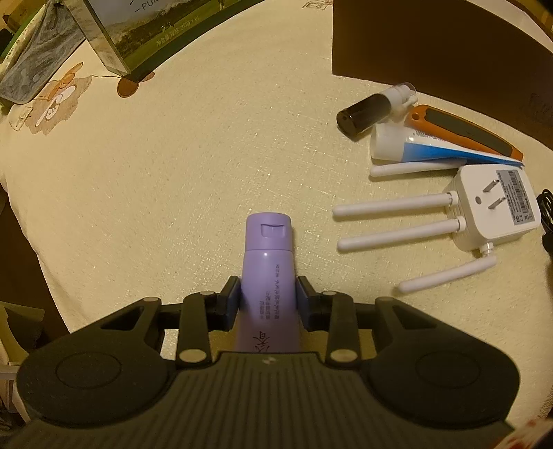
<question>In the actual world, pixel column 393, row 340 is how far from pixel column 192, row 314, in centimeters? A rough figure will do. Digits only.</question>
<answer>7</answer>
<question>Which object lies further away from the lens, pixel column 64, row 235 or pixel column 180, row 287?</question>
<answer>pixel column 64, row 235</answer>
<question>Of the two, pixel column 192, row 314 and pixel column 183, row 420, which one is farther back?</question>
<answer>pixel column 192, row 314</answer>
<question>Please determine how far apart pixel column 64, row 235 and pixel column 183, row 420 are. (in centimeters) A rough figure will do. Digits only.</question>
<answer>26</answer>
